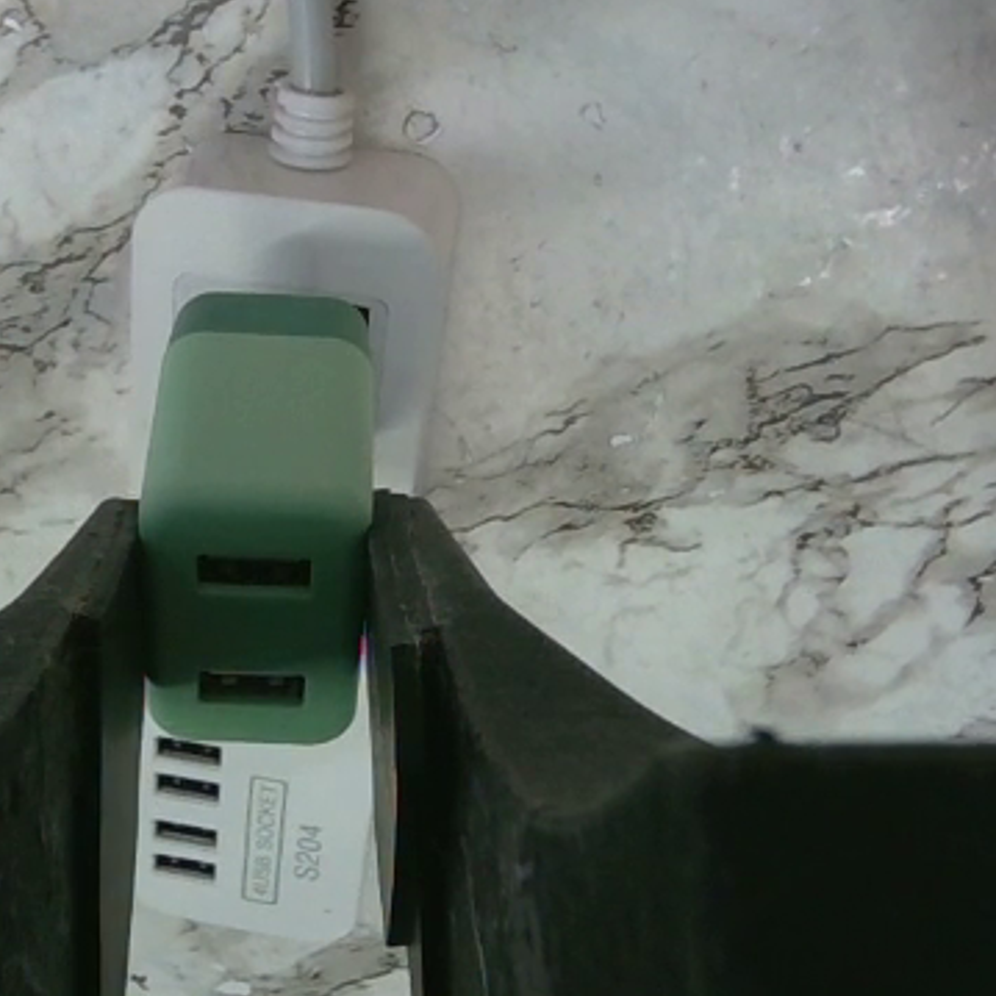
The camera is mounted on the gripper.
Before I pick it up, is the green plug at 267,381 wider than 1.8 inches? No.
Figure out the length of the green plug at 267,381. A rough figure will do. 2 inches.
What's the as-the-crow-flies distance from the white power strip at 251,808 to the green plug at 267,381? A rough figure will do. 5 inches.
